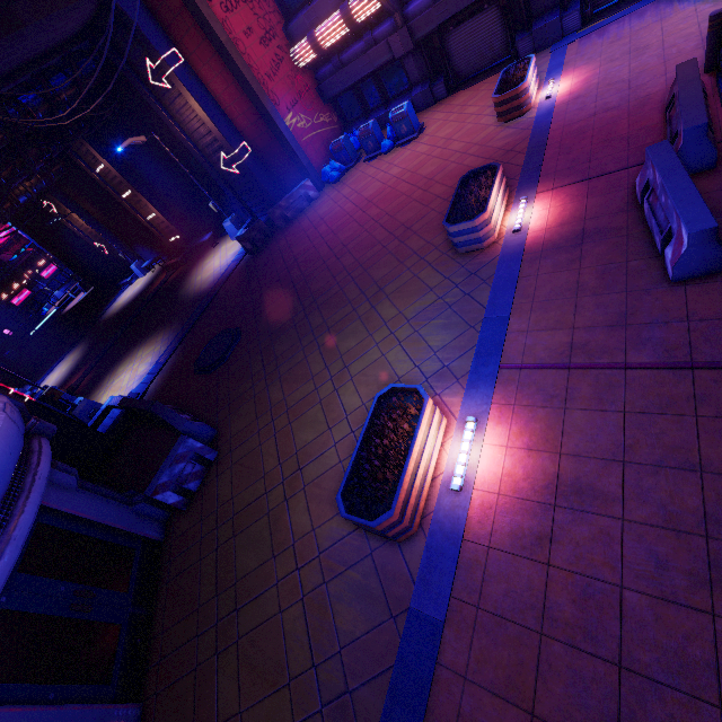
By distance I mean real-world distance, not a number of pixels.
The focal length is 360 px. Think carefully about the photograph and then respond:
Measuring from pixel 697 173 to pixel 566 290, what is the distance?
3149mm

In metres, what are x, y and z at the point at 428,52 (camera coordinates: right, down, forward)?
(2.79, -12.84, 15.02)

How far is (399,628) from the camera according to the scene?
15.3 feet

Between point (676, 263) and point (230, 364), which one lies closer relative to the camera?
point (676, 263)

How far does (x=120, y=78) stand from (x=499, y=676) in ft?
77.7

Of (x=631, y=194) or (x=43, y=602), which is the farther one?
(x=631, y=194)

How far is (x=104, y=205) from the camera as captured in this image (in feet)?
81.7

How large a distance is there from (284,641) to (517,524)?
12.6 feet

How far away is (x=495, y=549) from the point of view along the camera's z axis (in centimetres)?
463

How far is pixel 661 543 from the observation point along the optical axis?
386 centimetres

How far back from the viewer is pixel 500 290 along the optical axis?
7.25m

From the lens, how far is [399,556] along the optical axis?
5.21 meters

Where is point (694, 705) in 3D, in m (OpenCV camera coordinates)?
(2.91, 3.00, 3.15)

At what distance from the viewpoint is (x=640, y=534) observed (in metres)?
3.99

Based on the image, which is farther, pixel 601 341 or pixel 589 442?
pixel 601 341

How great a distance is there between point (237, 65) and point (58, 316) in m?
40.5

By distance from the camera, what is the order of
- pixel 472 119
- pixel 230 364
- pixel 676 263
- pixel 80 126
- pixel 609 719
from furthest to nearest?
pixel 80 126
pixel 472 119
pixel 230 364
pixel 676 263
pixel 609 719

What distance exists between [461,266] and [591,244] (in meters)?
2.55

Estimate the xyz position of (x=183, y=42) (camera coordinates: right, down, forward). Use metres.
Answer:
(-6.91, -12.39, 14.04)

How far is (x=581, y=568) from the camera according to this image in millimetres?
4086

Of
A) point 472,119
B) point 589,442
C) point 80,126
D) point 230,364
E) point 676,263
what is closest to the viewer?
point 589,442

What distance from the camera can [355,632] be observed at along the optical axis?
16.1 ft

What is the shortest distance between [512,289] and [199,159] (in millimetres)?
17057
